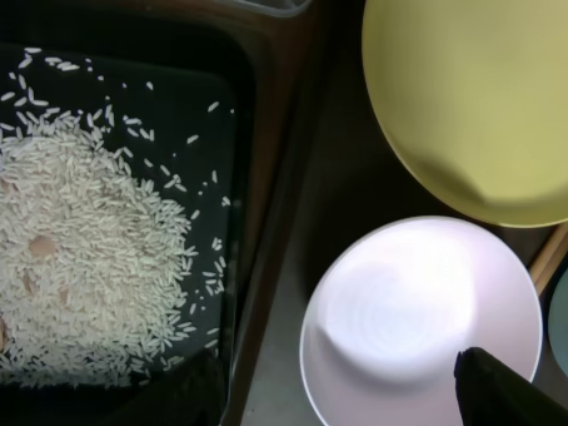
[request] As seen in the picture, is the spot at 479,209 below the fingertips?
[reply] no
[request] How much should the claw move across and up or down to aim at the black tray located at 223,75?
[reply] left 6 centimetres / up 5 centimetres
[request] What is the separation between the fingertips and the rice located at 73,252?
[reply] roughly 16 centimetres
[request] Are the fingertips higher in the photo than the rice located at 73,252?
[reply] no
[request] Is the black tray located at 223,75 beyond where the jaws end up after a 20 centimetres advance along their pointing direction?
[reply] no
